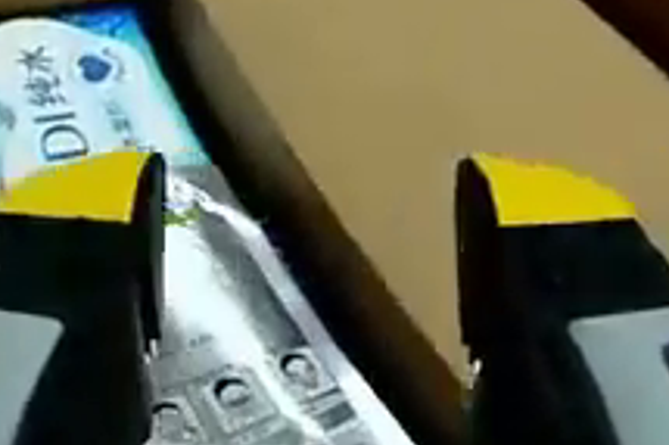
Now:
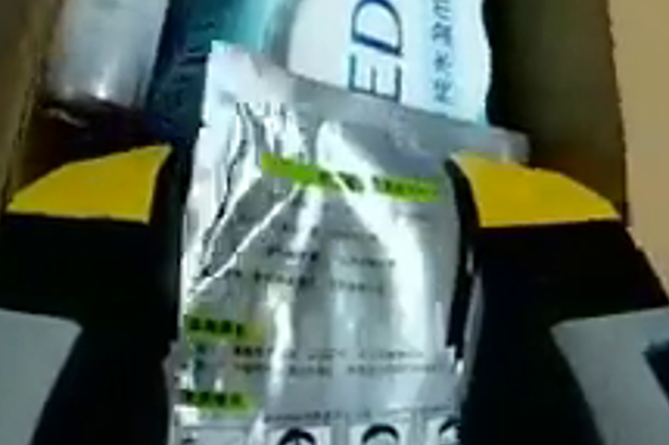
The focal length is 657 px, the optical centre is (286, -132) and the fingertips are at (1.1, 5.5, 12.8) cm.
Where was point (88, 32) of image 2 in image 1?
out of view
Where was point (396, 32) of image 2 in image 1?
[80, 140]
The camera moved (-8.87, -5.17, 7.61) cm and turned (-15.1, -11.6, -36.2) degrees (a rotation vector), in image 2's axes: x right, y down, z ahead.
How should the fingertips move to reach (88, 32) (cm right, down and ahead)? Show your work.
In image 1: out of view, so can't triangulate
Depth ≈ 15.8 cm
Right of the camera ≈ -5.0 cm
Down from the camera ≈ 4.2 cm
From the fingertips = (right, down, depth) − fingertips = (-5.0, 4.2, 15.8) − (1.1, 5.5, 12.8) = (-6.1, -1.3, 3.0) cm
Between the fingers? no
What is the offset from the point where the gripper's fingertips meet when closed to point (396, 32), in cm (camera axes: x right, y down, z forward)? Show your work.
In image 1: (80, 140)
Lens distortion: too large to triangulate
Depth ≈ 17.3 cm
Right of the camera ≈ 3.0 cm
Down from the camera ≈ 4.5 cm
From the fingertips = (right, down, depth) − fingertips = (3.0, 4.5, 17.3) − (1.1, 5.5, 12.8) = (1.9, -1.0, 4.5) cm
Between the fingers? no
